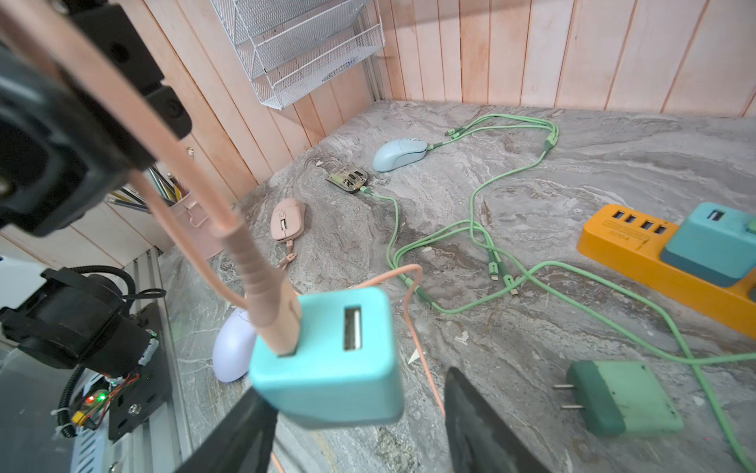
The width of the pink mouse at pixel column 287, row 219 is 6.4 centimeters.
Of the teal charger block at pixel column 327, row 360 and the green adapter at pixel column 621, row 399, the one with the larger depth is the green adapter.
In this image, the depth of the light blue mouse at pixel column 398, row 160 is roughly 50.2 centimeters.
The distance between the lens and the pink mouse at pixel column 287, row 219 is 46.9 centimeters.
